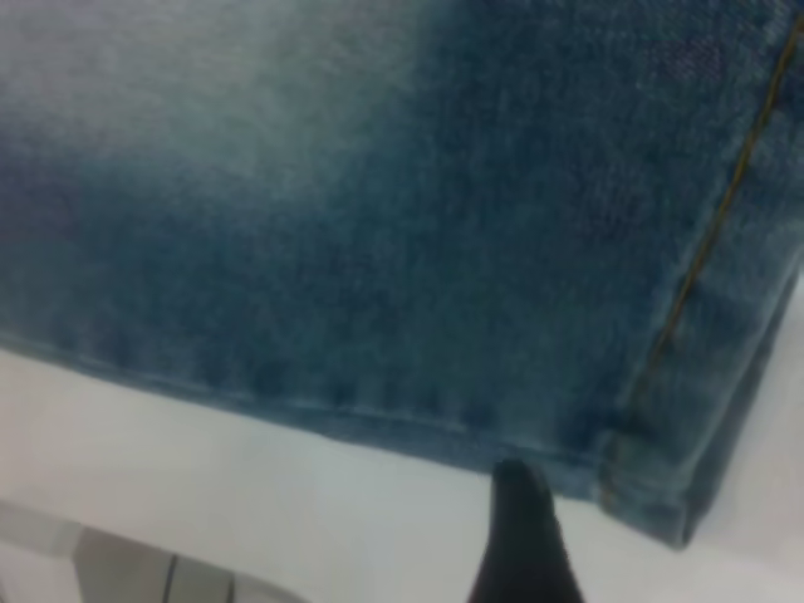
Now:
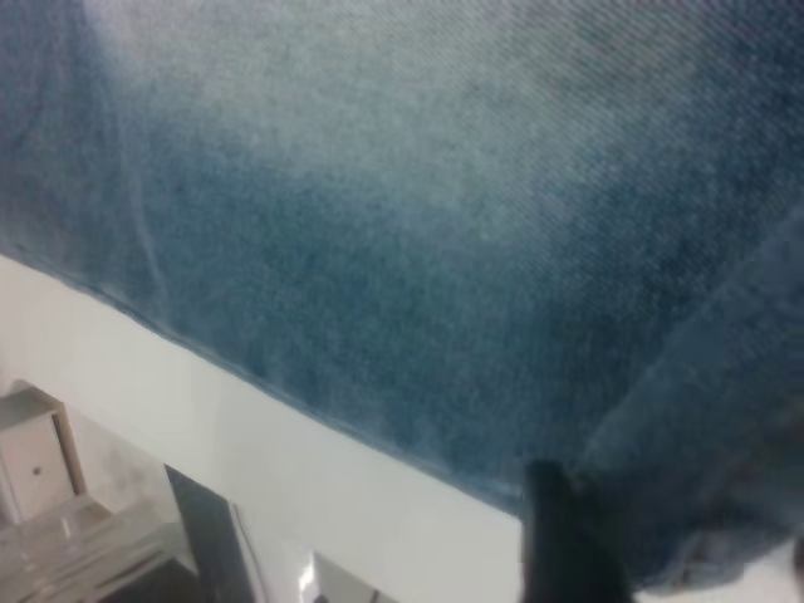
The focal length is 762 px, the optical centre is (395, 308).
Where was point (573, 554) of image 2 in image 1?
on the gripper
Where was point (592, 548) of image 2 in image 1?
on the gripper
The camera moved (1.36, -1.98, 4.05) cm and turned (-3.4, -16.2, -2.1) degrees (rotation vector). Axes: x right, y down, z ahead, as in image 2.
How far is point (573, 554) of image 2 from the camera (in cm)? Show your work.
Same point in image 1: it moves with the camera, so can't triangulate
Estimated depth ≈ 9.5 cm
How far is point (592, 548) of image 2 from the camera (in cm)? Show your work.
Same point in image 1: it moves with the camera, so can't triangulate
Estimated depth ≈ 9.6 cm
